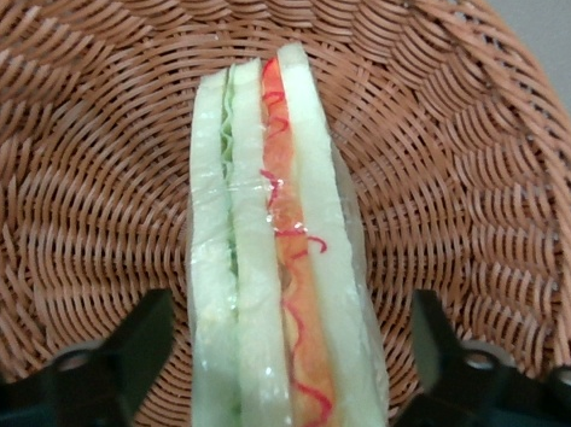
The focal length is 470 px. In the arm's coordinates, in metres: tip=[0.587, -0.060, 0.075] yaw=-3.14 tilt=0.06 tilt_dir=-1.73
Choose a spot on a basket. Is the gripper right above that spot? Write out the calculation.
Basket: at (471, 99)
Going straight down, the gripper lands at: (295, 303)
Offset right in the picture: about 0.071 m
Offset up in the picture: about 0.070 m
Picture right, in the arm's axes = (cos(yaw), sin(yaw)) = (cos(-3.14), sin(-3.14)) = (-1.000, -0.002)
Picture up, in the arm's axes = (-sin(yaw), cos(yaw)) = (0.002, -1.000)
Move = offset right * picture right + offset up * picture up = 0.071 * (-1.000, -0.002) + 0.070 * (0.002, -1.000) = (-0.071, -0.070) m
New position = tip + move = (0.587, -0.060) + (-0.071, -0.070) = (0.516, -0.130) m
Distance to move = sqrt((-0.071)^2 + (-0.070)^2) = 0.100 m
Lined up (within 0.02 m)? 0.100 >= 0.02, so no
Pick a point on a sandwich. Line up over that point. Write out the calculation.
Sandwich: at (273, 256)
Going straight down, the gripper lands at: (295, 303)
Offset right in the picture: about -0.005 m
Offset up in the picture: about 0.025 m
Picture right, in the arm's axes = (cos(yaw), sin(yaw)) = (cos(-3.14), sin(-3.14)) = (-1.000, -0.002)
Picture up, in the arm's axes = (-sin(yaw), cos(yaw)) = (0.002, -1.000)
Move = offset right * picture right + offset up * picture up = -0.005 * (-1.000, -0.002) + 0.025 * (0.002, -1.000) = (0.005, -0.025) m
New position = tip + move = (0.587, -0.060) + (0.005, -0.025) = (0.592, -0.085) m
Distance to move = sqrt(0.005^2 + (-0.025)^2) = 0.025 m
Lined up before the move (within 0.02 m)? 0.025 >= 0.02, so no
